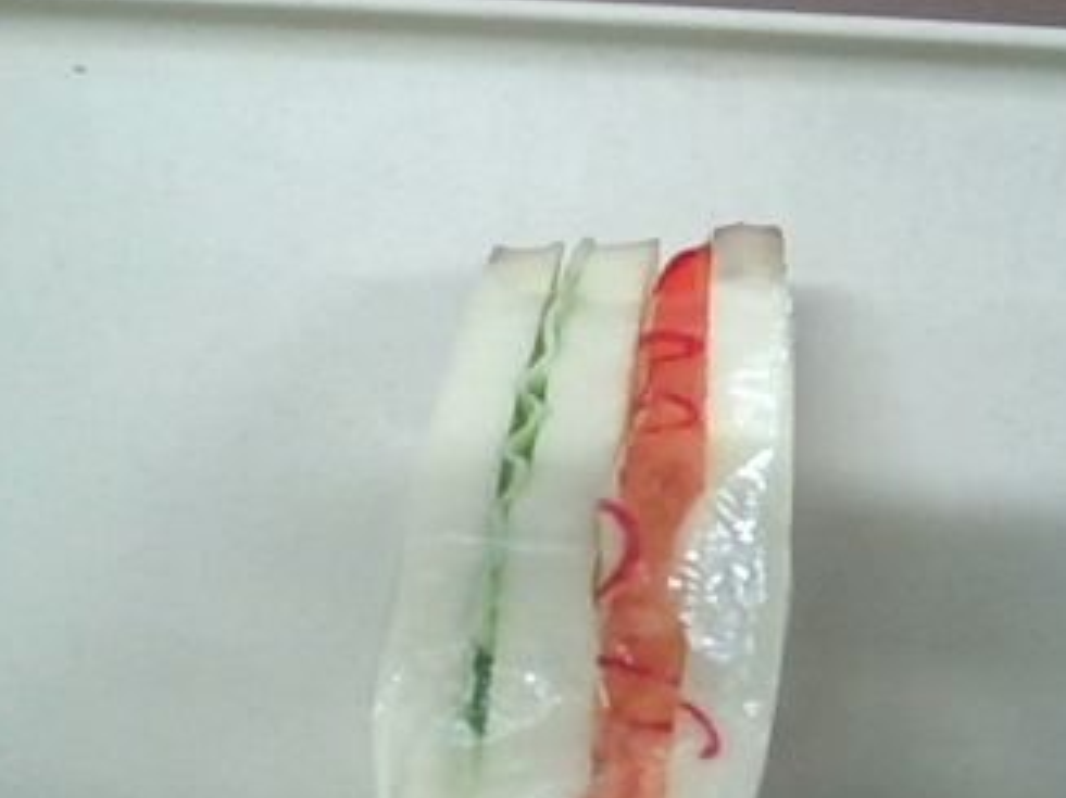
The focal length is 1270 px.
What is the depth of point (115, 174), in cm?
23.2
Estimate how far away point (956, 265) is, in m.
0.23
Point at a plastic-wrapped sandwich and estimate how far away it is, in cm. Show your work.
Location: (585, 646)
Endpoints: (384, 677), (767, 736)
Apparent size = √((767 − 384)² + (736 − 677)²) = 388 px
Real size ≈ 4.3 cm
Distance from the camera = focal length × real size / apparent size = 1270 × 4.3 / 388 = 14.1 cm
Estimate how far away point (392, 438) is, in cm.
24.1
